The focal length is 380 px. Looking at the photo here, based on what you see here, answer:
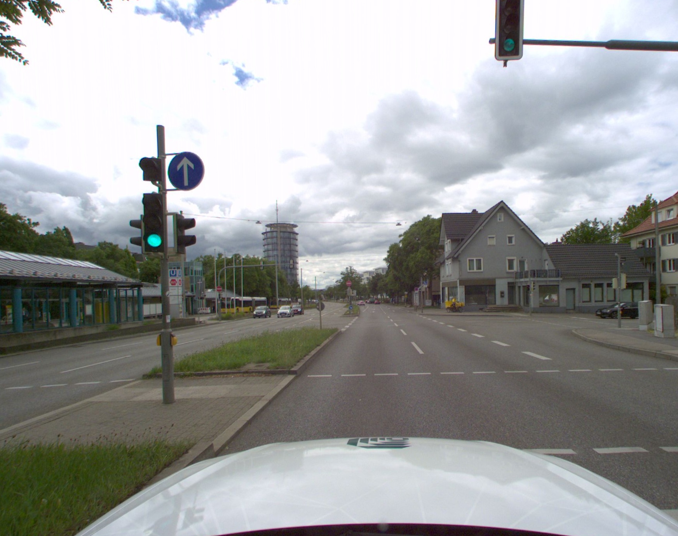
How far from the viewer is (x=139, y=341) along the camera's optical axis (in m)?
20.5

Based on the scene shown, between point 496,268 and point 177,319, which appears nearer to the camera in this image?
point 177,319

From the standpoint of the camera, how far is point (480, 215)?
4590 cm

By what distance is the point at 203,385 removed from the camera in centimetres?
710

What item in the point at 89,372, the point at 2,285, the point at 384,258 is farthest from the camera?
the point at 384,258

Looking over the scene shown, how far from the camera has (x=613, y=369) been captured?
295 inches

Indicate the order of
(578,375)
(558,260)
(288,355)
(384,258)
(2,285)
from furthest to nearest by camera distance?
1. (384,258)
2. (558,260)
3. (2,285)
4. (288,355)
5. (578,375)

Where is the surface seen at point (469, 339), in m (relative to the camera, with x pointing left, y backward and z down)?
(-5.09, -13.94, 2.73)

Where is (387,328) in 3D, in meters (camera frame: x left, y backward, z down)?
(-2.78, -20.36, 3.31)

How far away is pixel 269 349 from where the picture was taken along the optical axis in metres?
9.96

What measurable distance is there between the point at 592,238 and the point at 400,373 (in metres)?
48.5

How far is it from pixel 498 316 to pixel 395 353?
23612 mm

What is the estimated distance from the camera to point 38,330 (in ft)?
62.1

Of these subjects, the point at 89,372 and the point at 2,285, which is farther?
the point at 2,285

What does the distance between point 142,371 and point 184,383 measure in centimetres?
274

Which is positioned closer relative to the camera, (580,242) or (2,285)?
(2,285)

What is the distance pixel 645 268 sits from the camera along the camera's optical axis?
3518cm

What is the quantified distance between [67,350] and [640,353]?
21.1 meters

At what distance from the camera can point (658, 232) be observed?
114ft

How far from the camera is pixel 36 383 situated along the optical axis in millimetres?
8836

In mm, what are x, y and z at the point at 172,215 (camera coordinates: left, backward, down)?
(2512, -6139, -770)

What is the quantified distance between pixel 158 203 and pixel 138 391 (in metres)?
3.33

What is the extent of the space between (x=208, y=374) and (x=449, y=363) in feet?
18.0
